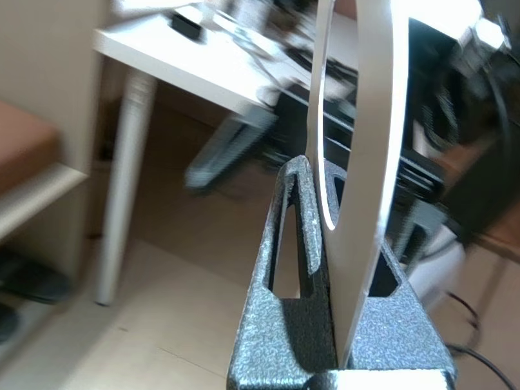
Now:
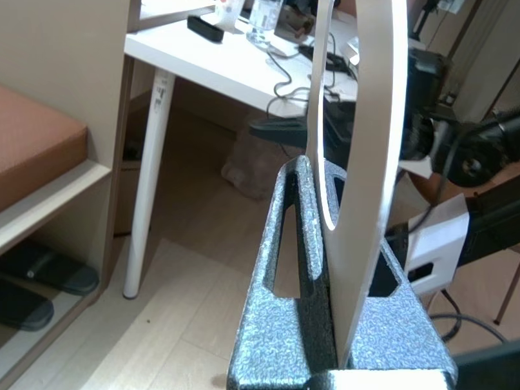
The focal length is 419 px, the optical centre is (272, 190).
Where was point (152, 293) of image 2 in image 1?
[128, 300]
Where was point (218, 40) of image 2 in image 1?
[201, 40]
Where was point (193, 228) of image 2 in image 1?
[171, 230]
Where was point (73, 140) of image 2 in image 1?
[42, 141]
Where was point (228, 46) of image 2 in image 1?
[211, 46]
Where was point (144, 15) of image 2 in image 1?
[116, 7]
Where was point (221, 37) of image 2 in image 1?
[205, 36]
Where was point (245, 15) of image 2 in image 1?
[231, 13]
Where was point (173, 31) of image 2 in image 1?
[153, 30]
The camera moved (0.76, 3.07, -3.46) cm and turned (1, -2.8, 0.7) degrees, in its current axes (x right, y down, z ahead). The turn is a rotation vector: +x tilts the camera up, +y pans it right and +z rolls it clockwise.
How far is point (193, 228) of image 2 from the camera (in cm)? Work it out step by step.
Match in image 1: (171, 230)
Lens distortion: small
Without the rotation = (171, 230) rotated by (-1, 2.8, -0.7) degrees = (193, 238)
Parallax in y = 238 - 228 = 10 px
Pixels from centre = 238 - 190 = 48 px
Depth = (focal length * move down - pixels from centre * move ahead) / parallax = (419 * 3.07 - 48 * (-3.46)) / 10 = (1286.33 - (-166.08)) / 10 = 1452.41 / 10 = 145.2 cm
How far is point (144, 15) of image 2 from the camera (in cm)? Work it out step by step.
Match in image 1: (116, 7)
Lens distortion: small
Without the rotation = (116, 7) rotated by (-1, 2.8, -0.7) degrees = (138, 20)
Parallax in x = 138 - 144 = -6 px, too small to triangulate
Depth ~ 79.5 cm
